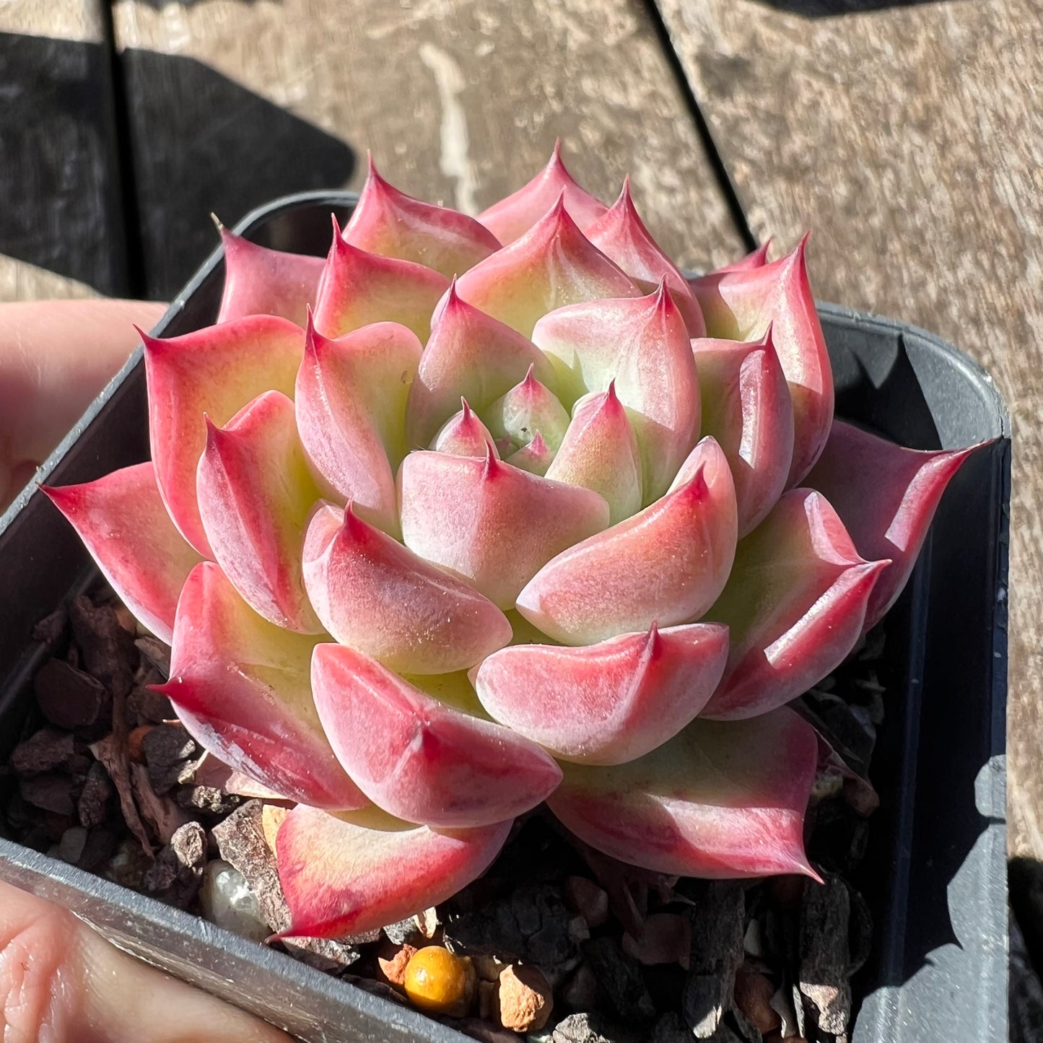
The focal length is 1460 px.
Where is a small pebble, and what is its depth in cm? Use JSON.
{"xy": [231, 901], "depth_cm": 12.0}
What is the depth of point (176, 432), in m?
0.110
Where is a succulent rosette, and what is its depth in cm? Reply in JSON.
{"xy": [504, 545], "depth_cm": 10.3}
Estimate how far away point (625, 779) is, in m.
0.108
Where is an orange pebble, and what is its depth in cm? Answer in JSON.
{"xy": [440, 982], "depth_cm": 11.6}
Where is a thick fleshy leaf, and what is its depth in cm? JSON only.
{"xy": [702, 801], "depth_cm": 10.7}
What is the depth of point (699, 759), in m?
0.110
